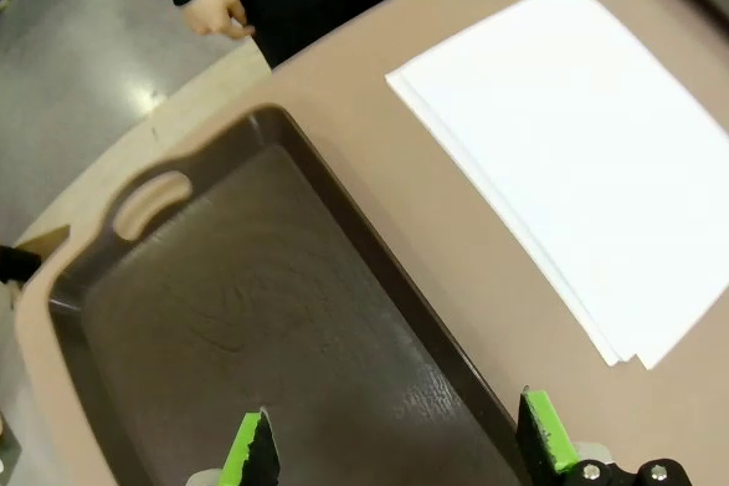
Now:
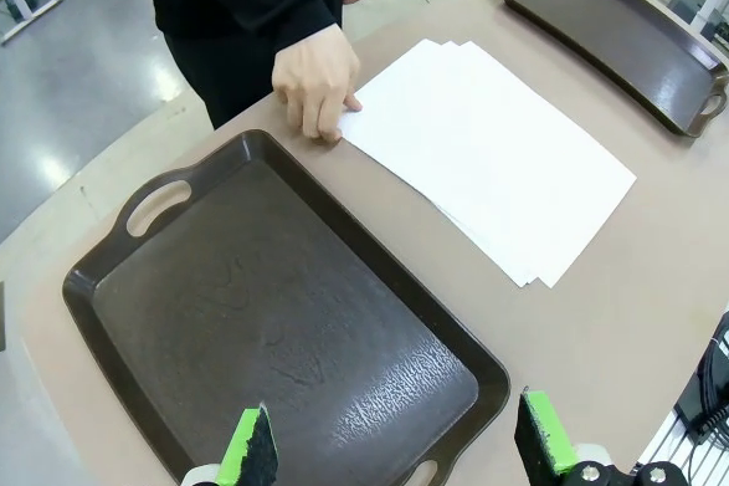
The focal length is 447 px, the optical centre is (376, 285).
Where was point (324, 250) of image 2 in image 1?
[348, 284]
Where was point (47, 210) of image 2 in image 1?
[118, 152]
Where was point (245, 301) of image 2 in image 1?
[240, 342]
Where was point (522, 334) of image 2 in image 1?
[601, 433]
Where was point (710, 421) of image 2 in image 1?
out of view
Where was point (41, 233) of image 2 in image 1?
[110, 175]
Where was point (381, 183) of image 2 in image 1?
[440, 189]
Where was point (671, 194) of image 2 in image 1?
out of view
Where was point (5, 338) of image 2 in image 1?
hidden
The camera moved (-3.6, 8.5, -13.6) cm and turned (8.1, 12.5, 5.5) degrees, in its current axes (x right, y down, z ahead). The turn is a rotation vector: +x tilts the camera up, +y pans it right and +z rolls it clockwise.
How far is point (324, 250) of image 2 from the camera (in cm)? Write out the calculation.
In image 1: (348, 284)
Lens distortion: small
With the camera's turn undone = (348, 284) rotated by (-8.1, -12.5, -5.5) degrees = (249, 357)
Disparity in y = 357 - 250 = 107 px
Pixels from centre = 357 - 285 = 72 px
Depth = (focal length * move down - pixels from centre * move ahead) / disparity = (447 * 8.5 - 72 * (-13.6)) / 107 = (3799.5 - (-979.2)) / 107 = 4778.7 / 107 = 44.7 cm
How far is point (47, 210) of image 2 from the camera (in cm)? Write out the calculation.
In image 1: (118, 152)
Lens distortion: too large to triangulate
Depth by eye: about 134.3 cm
